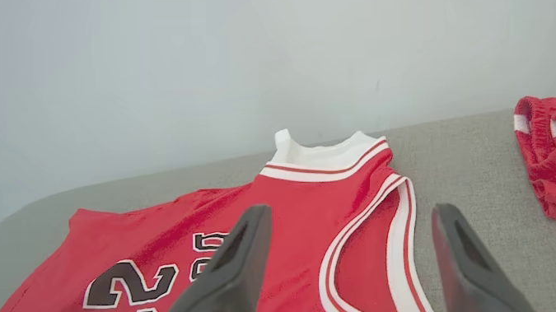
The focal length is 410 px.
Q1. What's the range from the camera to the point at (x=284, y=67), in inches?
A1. 25.0 inches

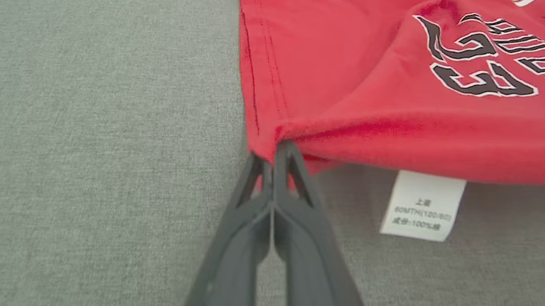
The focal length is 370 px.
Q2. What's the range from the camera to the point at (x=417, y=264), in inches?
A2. 7.0 inches

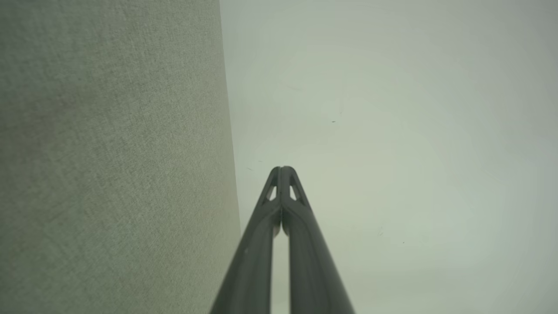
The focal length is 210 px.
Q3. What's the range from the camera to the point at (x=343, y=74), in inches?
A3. 20.0 inches

